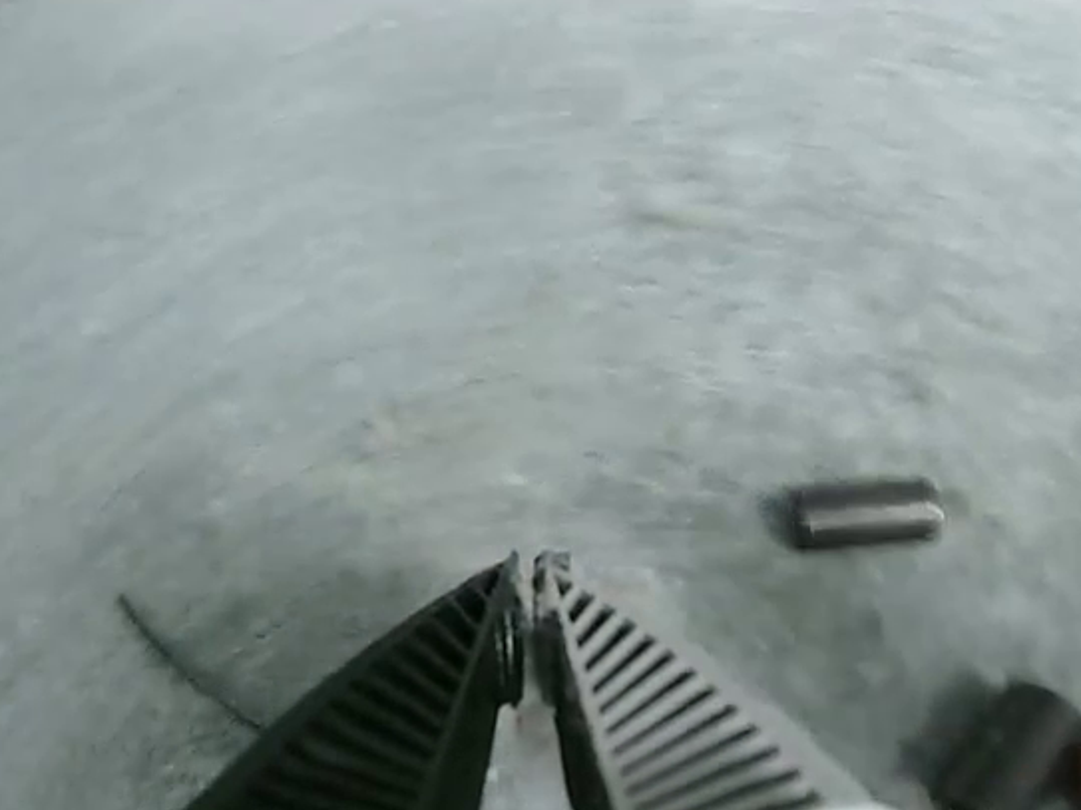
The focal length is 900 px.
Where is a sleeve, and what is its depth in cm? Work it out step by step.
Position in the image: (863, 512)
Opposite edges: (770, 521), (940, 505)
Span in pixels = sqrt((940 - 770)^2 + (521 - 505)^2) = 171 px
True span ≈ 4.1 cm
Distance = focal length * true span / span in pixels = 900 * 4.1 / 171 = 21.6 cm
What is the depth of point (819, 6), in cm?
37.3
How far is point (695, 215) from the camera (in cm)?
30.6
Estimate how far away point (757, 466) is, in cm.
24.6
